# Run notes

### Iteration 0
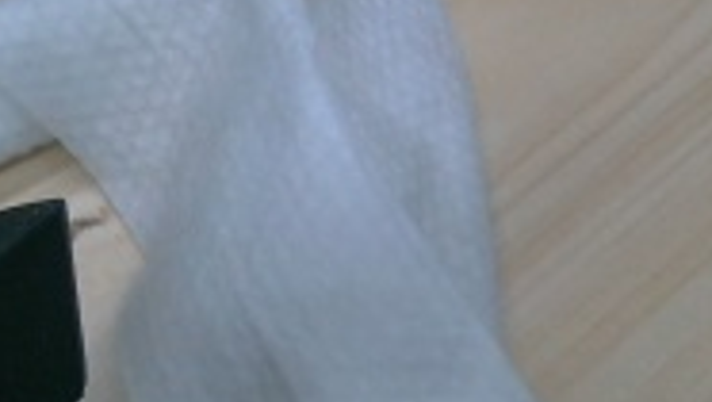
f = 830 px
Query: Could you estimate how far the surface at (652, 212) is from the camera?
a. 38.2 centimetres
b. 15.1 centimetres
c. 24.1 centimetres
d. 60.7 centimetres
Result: b
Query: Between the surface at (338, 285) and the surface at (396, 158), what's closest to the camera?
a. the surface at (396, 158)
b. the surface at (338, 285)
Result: b
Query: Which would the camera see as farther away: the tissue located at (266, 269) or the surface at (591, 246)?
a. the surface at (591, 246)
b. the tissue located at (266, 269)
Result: a

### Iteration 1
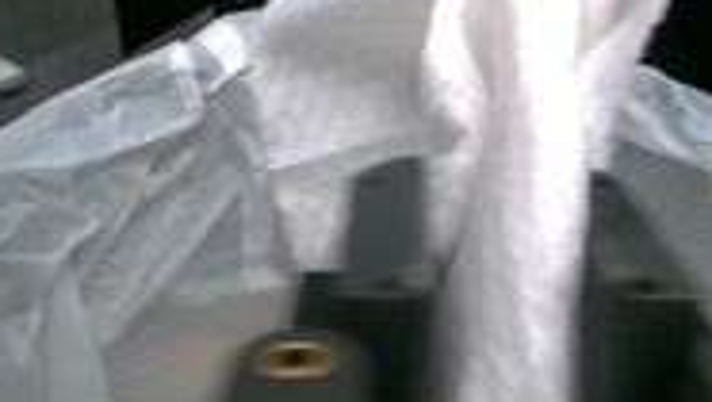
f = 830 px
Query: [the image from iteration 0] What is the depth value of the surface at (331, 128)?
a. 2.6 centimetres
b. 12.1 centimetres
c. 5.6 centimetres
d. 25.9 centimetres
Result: b
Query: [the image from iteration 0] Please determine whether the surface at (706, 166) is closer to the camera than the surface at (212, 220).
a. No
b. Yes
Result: a
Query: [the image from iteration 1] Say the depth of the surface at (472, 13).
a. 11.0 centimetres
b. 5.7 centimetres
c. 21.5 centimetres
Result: a
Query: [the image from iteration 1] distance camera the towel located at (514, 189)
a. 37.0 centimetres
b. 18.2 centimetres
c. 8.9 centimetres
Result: c
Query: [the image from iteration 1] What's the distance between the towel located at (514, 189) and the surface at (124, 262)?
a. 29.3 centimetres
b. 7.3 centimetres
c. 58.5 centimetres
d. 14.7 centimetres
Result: d
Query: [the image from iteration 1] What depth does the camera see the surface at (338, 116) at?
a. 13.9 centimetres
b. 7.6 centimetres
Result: a
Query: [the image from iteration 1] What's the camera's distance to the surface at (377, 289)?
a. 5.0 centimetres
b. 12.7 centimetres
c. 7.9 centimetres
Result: c
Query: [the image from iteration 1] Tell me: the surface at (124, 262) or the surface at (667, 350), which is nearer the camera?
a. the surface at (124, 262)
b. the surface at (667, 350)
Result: b
